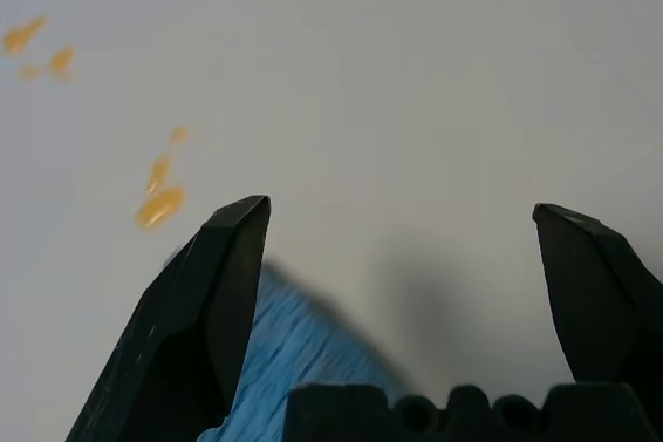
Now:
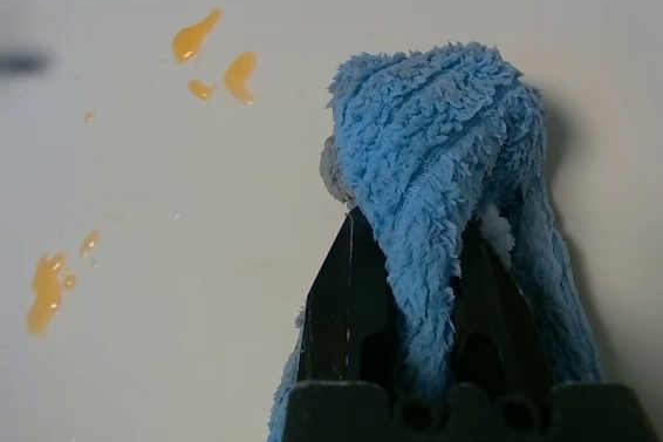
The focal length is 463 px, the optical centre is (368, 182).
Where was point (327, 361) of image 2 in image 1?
on the gripper
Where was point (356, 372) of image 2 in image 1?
on the gripper
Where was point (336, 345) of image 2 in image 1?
on the gripper
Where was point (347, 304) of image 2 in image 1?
on the gripper
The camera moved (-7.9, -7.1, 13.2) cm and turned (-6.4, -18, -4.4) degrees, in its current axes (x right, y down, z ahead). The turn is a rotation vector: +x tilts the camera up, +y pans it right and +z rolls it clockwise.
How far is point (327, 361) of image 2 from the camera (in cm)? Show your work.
In image 1: it moves with the camera, so can't triangulate
Depth by eye ≈ 7.8 cm
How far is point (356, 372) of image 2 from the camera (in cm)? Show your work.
In image 1: it moves with the camera, so can't triangulate
Depth by eye ≈ 7.5 cm
